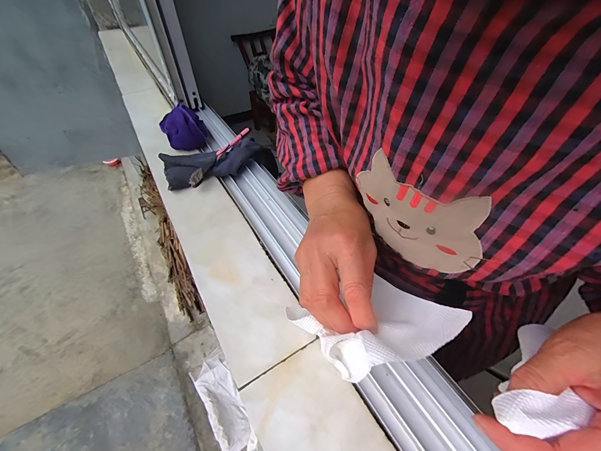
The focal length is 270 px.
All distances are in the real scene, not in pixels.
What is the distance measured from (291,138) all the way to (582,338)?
12.31 inches

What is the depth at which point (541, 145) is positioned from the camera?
14.5 cm

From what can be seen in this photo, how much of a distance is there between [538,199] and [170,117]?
591 millimetres

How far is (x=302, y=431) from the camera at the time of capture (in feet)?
0.751

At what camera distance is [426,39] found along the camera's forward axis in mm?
141

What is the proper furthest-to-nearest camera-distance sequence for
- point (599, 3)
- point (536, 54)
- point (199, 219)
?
point (199, 219) → point (536, 54) → point (599, 3)

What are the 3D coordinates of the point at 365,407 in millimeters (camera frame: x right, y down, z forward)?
(57, 160, 239)

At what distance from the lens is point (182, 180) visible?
439 millimetres

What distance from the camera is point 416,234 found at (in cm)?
23.2

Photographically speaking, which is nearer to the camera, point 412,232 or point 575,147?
point 575,147

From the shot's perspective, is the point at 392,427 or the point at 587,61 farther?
the point at 392,427

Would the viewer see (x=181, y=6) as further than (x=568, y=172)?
Yes

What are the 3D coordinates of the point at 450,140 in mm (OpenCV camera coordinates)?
(92, -52, 164)

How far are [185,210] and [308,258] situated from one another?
24.6cm

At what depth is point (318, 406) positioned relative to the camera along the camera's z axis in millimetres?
240

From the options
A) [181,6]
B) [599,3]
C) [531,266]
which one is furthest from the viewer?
[181,6]

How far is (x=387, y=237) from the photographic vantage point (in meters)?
0.266

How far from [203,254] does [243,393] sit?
6.88 inches

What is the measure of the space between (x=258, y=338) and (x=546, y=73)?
0.291 m

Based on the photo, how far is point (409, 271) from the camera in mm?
356

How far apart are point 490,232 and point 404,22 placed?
0.475ft

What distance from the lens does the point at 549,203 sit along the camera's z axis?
16.6 centimetres

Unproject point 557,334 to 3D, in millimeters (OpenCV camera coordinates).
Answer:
(174, 74, 182)
